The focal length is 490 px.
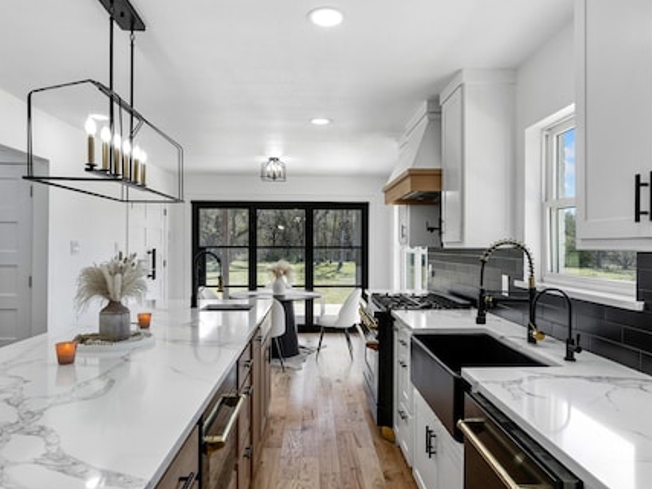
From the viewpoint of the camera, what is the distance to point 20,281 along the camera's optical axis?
4096 millimetres

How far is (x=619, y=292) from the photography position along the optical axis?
2006 millimetres

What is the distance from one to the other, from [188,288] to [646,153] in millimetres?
6974

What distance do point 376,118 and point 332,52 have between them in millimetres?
1475

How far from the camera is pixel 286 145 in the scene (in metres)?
5.28

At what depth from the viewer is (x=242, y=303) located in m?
3.81

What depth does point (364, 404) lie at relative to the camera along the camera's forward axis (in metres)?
4.13

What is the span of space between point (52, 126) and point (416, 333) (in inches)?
142

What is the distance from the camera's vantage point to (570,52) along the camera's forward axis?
7.46ft

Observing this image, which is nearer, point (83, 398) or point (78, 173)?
point (83, 398)

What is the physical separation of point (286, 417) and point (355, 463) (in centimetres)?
95

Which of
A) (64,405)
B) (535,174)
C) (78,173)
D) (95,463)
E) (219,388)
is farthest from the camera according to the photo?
(78,173)

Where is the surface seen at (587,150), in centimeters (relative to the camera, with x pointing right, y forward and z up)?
(86, 157, 31)

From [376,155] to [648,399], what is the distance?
4621 millimetres

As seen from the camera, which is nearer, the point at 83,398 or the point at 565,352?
the point at 83,398

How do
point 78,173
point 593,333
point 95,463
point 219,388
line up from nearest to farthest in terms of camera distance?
1. point 95,463
2. point 219,388
3. point 593,333
4. point 78,173

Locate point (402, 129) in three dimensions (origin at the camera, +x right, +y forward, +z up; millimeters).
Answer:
(707, 4471, 1062)

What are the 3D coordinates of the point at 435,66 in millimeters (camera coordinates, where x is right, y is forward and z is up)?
(661, 2905, 1066)

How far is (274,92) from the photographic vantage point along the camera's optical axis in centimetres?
344

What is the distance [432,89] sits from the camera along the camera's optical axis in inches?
131

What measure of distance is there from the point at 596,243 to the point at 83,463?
1.54 meters

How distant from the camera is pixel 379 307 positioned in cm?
358

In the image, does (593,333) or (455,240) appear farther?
(455,240)
